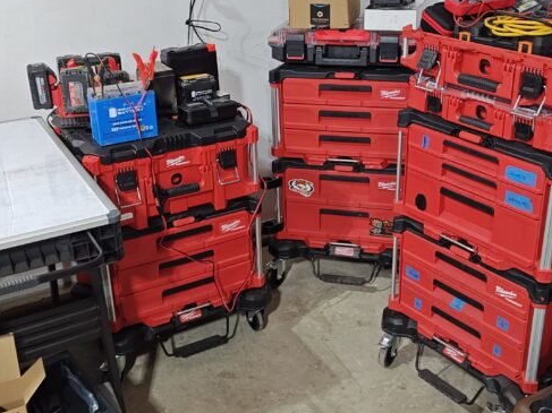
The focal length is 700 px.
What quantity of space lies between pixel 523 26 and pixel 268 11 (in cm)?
140

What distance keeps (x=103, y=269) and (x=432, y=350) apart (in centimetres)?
115

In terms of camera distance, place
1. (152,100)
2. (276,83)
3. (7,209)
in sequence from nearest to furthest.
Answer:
(7,209)
(152,100)
(276,83)

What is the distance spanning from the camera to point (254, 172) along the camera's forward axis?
2391 millimetres

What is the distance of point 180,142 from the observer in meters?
2.21

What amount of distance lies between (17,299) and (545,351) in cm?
199

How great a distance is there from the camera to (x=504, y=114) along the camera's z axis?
185cm

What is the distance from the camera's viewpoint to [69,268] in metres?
1.71

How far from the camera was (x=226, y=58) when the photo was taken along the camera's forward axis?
2.97 meters

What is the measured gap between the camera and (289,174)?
2.76 metres

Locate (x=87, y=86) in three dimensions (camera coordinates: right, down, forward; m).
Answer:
(-0.61, -0.39, 2.28)

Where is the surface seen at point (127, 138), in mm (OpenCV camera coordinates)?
(-462, -213, 2181)

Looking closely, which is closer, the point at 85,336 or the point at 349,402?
the point at 85,336

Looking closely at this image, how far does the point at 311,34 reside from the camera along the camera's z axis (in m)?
2.56

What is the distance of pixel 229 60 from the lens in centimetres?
298

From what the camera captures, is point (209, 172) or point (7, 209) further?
point (209, 172)

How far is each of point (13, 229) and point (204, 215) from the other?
29.6 inches

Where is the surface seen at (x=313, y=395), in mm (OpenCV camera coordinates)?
(124, 620, 2316)

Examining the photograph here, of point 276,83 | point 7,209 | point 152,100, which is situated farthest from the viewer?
point 276,83

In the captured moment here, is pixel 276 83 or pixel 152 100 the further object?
pixel 276 83

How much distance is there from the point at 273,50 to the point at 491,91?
960 millimetres

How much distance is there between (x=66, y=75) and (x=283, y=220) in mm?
1053

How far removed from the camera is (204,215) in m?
2.34
